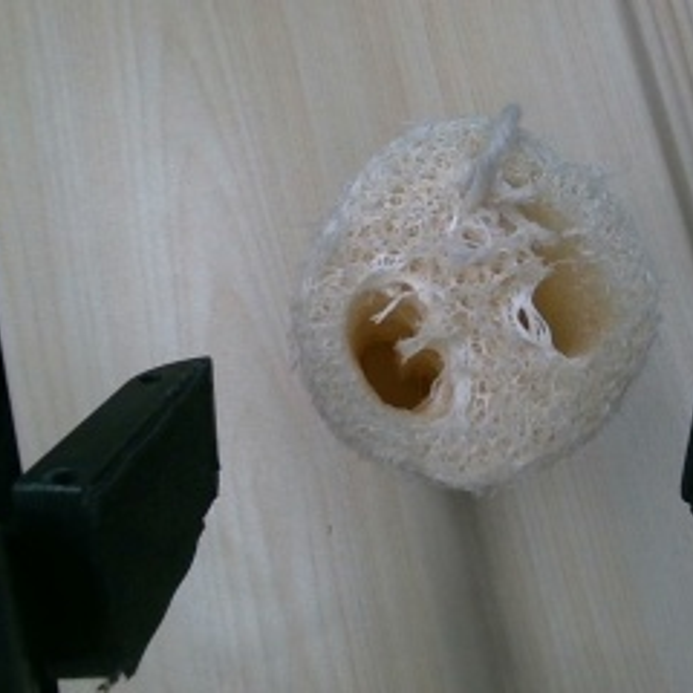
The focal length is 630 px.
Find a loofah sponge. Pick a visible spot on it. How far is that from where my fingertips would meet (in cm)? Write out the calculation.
Where the fingertips would meet: at (438, 382), depth ≈ 11.2 cm
Loofah sponge: at (477, 304), depth ≈ 10.5 cm
Forward = object depth - fingertip depth = 10.5 - 11.2 = -0.7 cm
Right of the fingertips ≈ 0.6 cm
Down from the fingertips ≈ -1.3 cm
Distance = √(forward² + right² + down²) = √((-0.7)² + 0.6² + (-1.3)²) = 1.6 cm
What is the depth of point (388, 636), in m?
0.175
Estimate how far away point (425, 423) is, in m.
0.105
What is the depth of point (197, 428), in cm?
8.9
